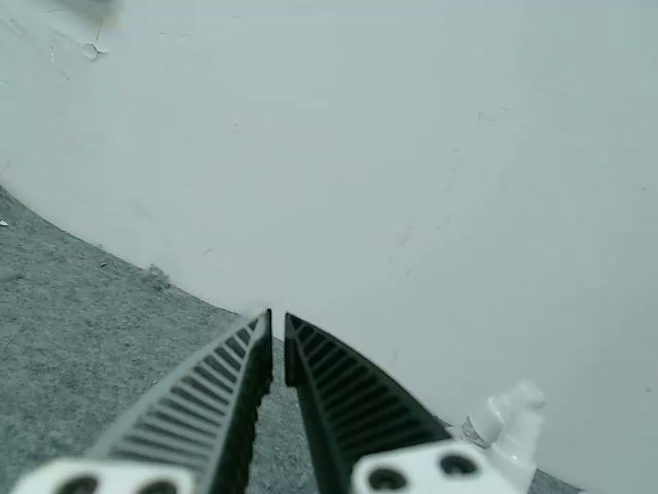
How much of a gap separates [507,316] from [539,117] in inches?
6.93

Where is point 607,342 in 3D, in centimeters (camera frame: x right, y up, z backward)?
(25.8, -8.7, -41.9)

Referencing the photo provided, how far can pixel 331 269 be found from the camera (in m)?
0.44

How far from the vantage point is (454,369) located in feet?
1.48

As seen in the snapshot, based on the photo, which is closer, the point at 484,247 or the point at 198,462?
the point at 198,462

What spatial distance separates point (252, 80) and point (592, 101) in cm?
27.0

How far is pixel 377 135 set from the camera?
39.0 centimetres

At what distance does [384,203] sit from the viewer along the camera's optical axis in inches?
16.17

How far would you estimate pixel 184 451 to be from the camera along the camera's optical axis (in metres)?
0.08

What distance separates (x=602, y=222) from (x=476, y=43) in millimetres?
180

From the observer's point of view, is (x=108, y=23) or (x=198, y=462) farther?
(x=108, y=23)

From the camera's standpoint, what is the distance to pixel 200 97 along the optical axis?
1.316 feet

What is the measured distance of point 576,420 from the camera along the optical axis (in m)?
0.45

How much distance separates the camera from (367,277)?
0.44 metres

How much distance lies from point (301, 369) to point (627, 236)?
1.254 feet

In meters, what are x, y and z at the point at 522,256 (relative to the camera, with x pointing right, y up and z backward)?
(0.178, -0.010, -0.409)

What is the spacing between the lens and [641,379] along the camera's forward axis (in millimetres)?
422

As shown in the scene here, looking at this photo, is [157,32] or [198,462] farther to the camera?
[157,32]

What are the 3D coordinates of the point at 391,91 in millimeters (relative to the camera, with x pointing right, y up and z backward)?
(58, 124, -376)

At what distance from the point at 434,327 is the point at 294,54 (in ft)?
0.90

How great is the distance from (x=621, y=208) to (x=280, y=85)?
0.30 metres
